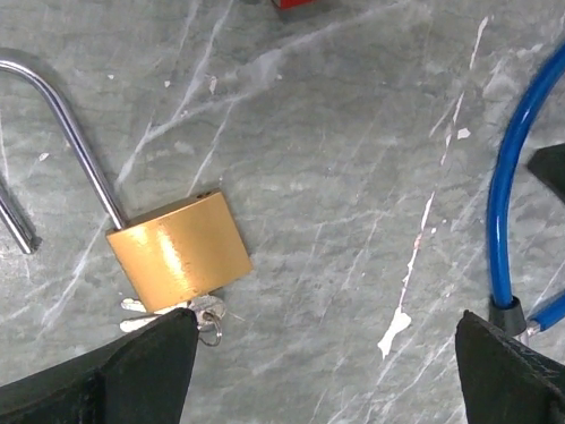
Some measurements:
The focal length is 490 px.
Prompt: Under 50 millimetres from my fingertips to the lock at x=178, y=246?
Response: no

